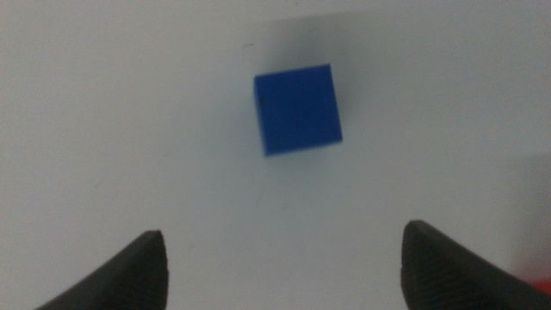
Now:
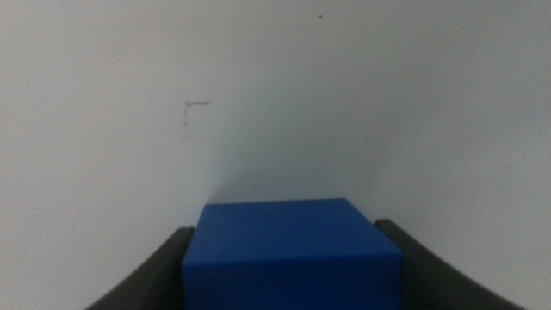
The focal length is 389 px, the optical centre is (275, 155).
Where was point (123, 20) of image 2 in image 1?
[214, 22]
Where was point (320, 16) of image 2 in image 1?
[300, 11]
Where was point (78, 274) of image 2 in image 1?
[202, 137]
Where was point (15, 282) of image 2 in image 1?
[172, 144]
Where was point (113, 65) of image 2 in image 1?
[211, 41]
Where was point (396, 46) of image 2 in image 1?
[337, 20]
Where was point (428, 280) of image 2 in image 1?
on the gripper
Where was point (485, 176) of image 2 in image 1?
[391, 75]
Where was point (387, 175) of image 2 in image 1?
[343, 79]
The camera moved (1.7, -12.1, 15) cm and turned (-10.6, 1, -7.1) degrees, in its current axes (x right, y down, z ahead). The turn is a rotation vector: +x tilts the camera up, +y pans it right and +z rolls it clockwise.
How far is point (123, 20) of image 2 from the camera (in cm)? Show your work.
Match in image 1: (214, 22)
Lens distortion: small
With the camera's turn undone = (214, 22) rotated by (10.6, -1, 7.1) degrees = (224, -73)
Disparity in x = 224 - 123 = 101 px
Pixels from centre = 224 - 275 = -51 px
Depth = (focal length * move right - pixels from centre * move ahead) / disparity = (389 * 1.7 - (-51) * 15) / 101 = (661.3 - (-765)) / 101 = 1426.3 / 101 = 14.1 cm
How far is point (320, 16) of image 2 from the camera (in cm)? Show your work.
Match in image 1: (300, 11)
Lens distortion: small
With the camera's turn undone = (300, 11) rotated by (10.6, -1, 7.1) degrees = (319, -73)
Disparity in y = -73 - 16 = -89 px
Pixels from centre = -73 - 155 = -228 px
Depth = (focal length * move down - pixels from centre * move ahead) / disparity = (389 * (-12.1) - (-228) * 15) / (-89) = (-4706.9 - (-3420)) / (-89) = -1286.9 / (-89) = 14.5 cm
